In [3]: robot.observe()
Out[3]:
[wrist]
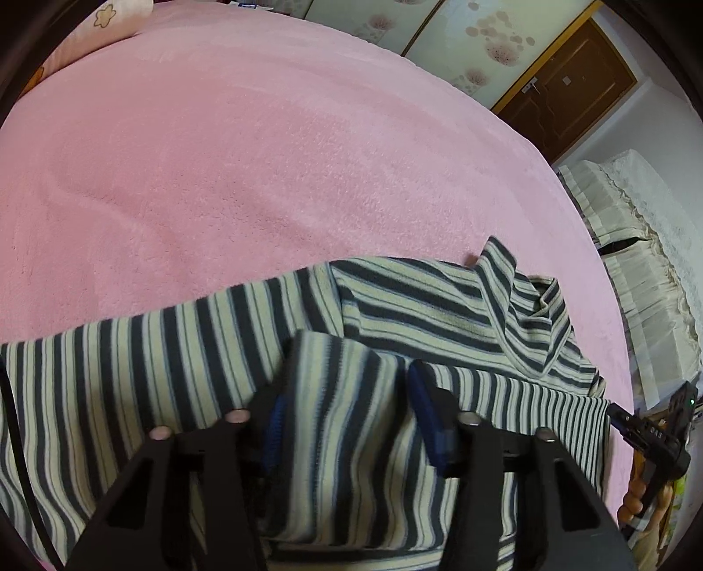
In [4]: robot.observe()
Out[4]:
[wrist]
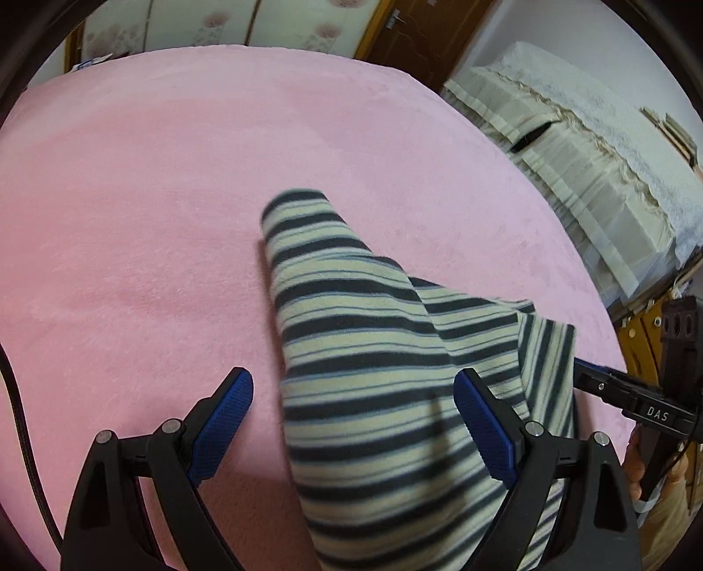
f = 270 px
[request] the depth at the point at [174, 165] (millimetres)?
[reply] 234
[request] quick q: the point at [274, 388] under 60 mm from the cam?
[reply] no
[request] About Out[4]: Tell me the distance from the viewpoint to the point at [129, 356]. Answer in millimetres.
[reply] 127
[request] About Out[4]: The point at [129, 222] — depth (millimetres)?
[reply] 184
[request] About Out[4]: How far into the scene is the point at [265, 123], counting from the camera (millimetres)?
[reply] 330
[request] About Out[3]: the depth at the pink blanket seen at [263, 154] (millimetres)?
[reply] 173
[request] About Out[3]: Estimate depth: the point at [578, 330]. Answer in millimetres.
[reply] 268
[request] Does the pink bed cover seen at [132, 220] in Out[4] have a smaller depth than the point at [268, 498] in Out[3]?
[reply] no
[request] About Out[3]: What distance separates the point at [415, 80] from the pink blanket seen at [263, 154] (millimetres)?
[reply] 632
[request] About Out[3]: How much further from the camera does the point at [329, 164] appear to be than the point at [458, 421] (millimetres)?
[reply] 121
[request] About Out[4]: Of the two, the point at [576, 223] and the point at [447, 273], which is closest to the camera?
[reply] point at [447, 273]
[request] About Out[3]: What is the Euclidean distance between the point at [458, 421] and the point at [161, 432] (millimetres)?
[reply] 93
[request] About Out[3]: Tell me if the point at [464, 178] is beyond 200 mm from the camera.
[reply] yes
